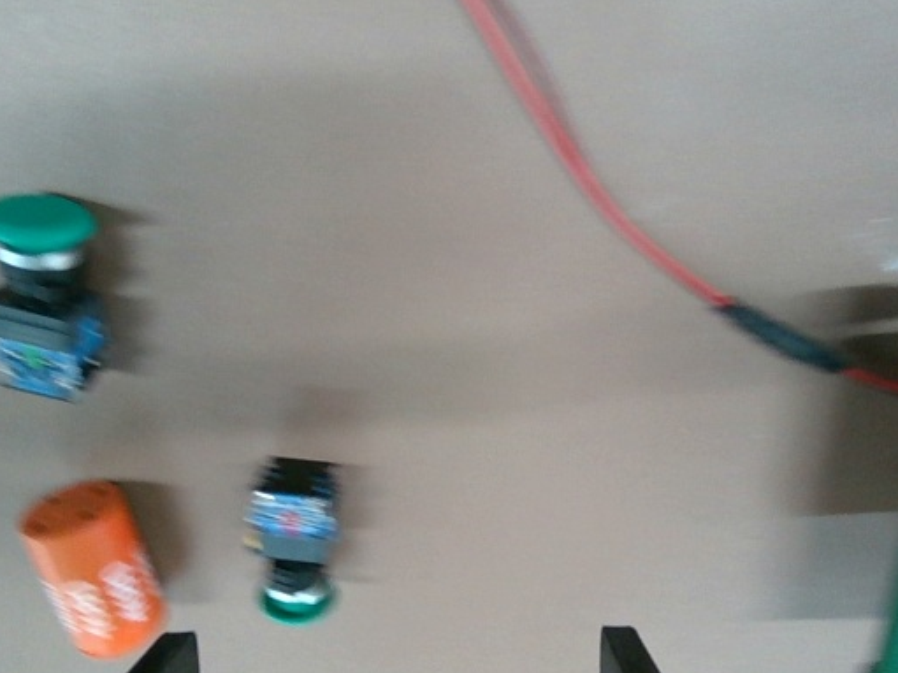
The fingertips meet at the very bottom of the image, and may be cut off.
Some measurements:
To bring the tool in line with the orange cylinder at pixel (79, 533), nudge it left.
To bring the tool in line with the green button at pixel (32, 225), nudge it left.
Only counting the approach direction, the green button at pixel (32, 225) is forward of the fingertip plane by 0.10 metres.
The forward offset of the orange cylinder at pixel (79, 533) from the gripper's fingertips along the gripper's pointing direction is 0.15 metres.
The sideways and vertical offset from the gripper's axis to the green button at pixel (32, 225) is 0.14 metres to the left and 0.11 metres up.
